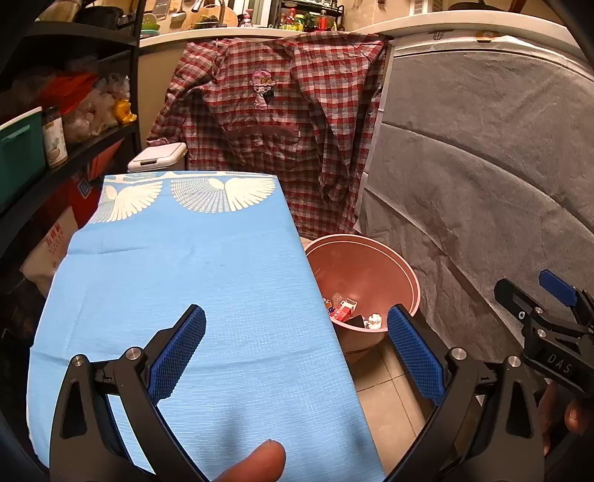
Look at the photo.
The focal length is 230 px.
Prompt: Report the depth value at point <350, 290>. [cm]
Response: 58cm

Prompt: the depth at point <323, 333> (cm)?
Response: 26cm

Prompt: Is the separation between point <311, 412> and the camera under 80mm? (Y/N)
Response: N

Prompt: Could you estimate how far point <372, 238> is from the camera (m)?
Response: 0.59m

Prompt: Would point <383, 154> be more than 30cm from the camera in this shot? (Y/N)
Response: Y

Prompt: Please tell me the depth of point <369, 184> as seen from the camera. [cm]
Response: 59cm

